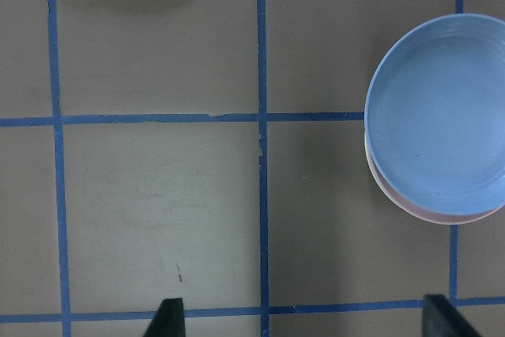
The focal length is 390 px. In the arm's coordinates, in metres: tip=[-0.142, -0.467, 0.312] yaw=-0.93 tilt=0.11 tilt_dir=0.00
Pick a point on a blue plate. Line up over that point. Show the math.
Blue plate: at (452, 100)
Going straight down, the gripper lands at: (265, 205)
Offset right in the image: about 0.222 m
Offset up in the image: about 0.122 m
Image right, in the arm's axes = (cos(yaw), sin(yaw)) = (cos(-0.93), sin(-0.93)) = (0.598, -0.802)
Image up, in the arm's axes = (-sin(yaw), cos(yaw)) = (0.802, 0.598)
Move = offset right * image right + offset up * image up = 0.222 * (0.598, -0.802) + 0.122 * (0.802, 0.598) = (0.231, -0.105) m
Goal = tip + move = (-0.142, -0.467) + (0.231, -0.105) = (0.089, -0.572) m
Distance to move = sqrt(0.231^2 + (-0.105)^2) = 0.254 m
Lined up before moving (within 0.02 m)? 0.254 >= 0.02, so no
